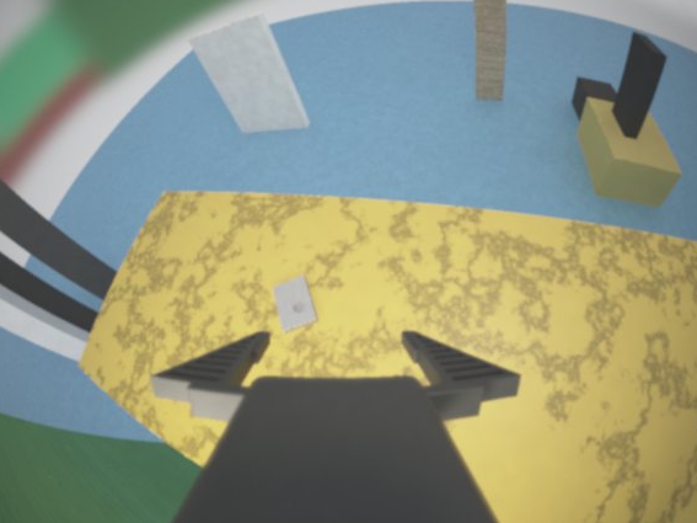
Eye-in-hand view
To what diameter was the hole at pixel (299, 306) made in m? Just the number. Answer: 0.021
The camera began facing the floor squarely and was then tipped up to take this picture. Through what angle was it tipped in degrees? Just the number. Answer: 31
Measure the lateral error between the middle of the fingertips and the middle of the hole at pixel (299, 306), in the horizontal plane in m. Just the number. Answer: 0.188
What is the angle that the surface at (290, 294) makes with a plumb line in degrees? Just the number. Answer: 90
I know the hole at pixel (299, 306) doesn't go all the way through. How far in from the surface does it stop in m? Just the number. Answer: 0.009
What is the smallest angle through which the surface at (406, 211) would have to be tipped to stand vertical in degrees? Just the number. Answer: 90
